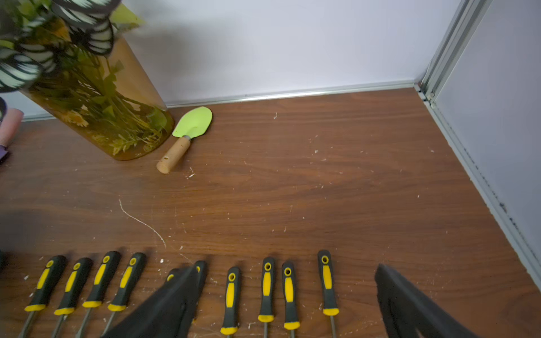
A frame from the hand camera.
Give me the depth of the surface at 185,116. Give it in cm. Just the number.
45.4

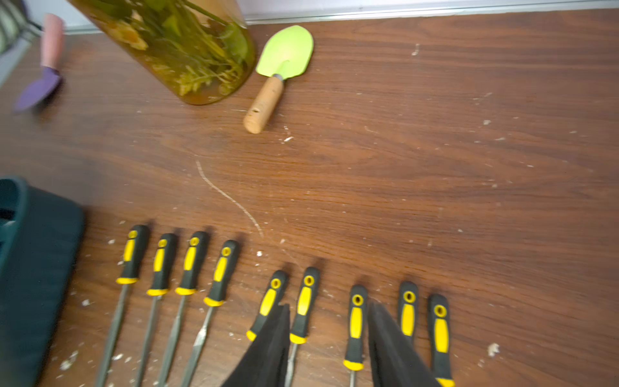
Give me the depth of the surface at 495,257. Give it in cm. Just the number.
19.9

